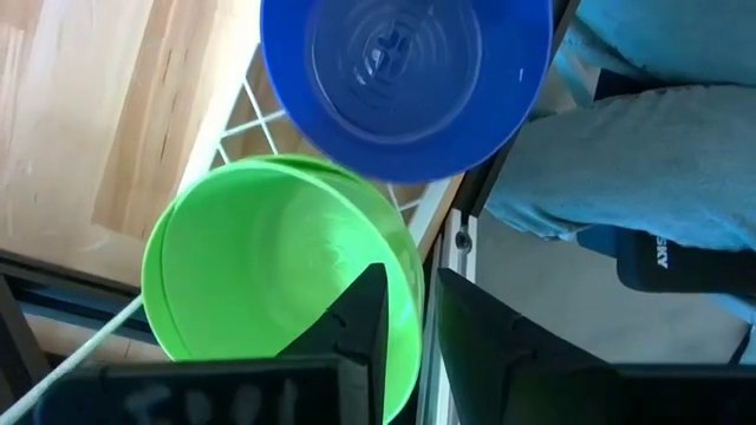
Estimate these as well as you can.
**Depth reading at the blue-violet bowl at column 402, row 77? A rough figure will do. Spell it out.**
Twenty centimetres

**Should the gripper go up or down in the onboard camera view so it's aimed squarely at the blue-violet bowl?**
Up

